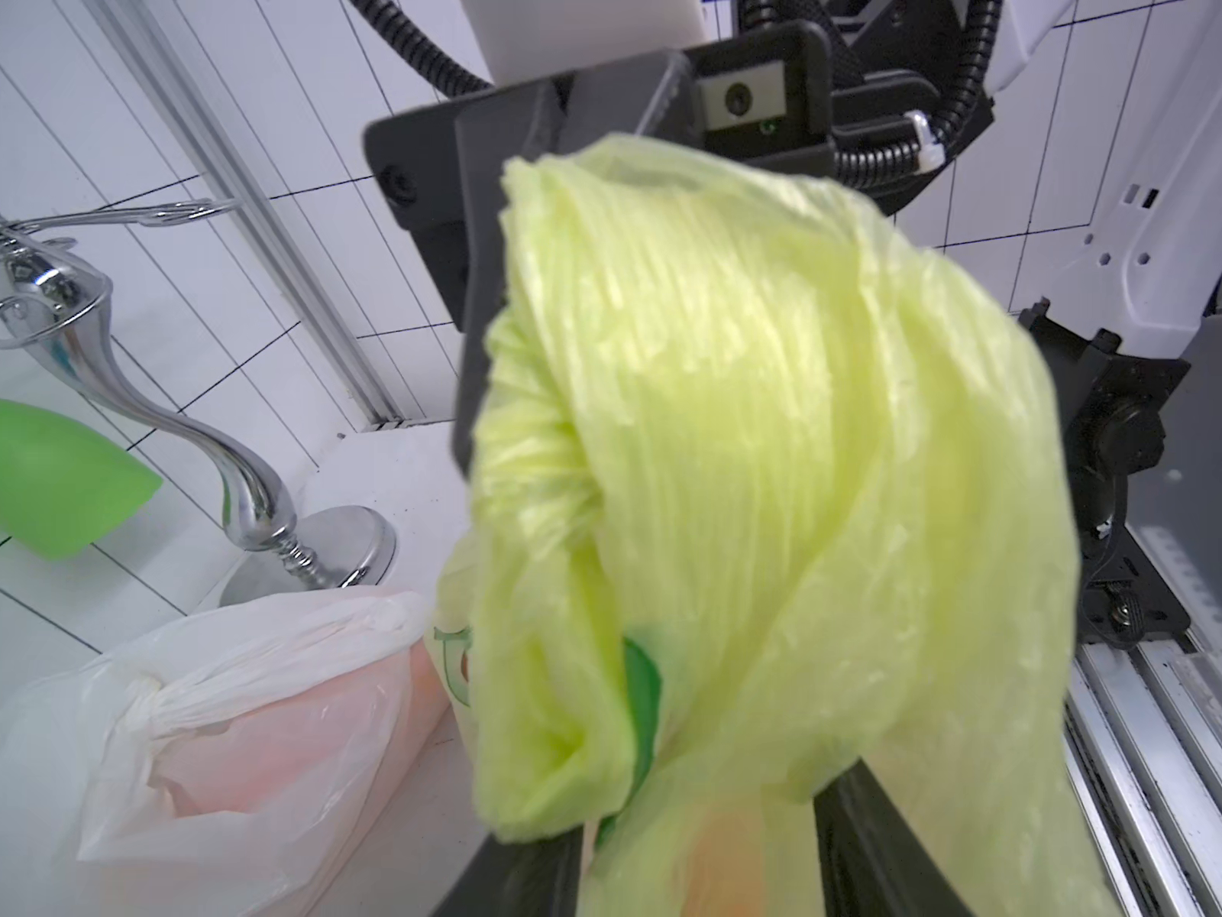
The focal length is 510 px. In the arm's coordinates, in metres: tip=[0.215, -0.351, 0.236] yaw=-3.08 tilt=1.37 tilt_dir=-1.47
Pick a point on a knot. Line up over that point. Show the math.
Knot: at (147, 690)
Spot straight below the gripper: (689, 751)
Offset right in the image ≈ -0.323 m
Offset up in the image ≈ 0.102 m
Image right, in the arm's axes = (cos(yaw), sin(yaw)) = (cos(-3.08), sin(-3.08)) = (-0.998, -0.062)
Image up, in the arm's axes = (-sin(yaw), cos(yaw)) = (0.062, -0.998)
Move = offset right × image right + offset up × image up = -0.323 × (-0.998, -0.062) + 0.102 × (0.062, -0.998) = (0.329, -0.082) m
Target = tip + move = (0.215, -0.351) + (0.329, -0.082) = (0.544, -0.433) m
Distance to move = √(0.329² + (-0.082)²) = 0.339 m
Already lined up (within 0.02 m)? 0.339 ≥ 0.02, so no
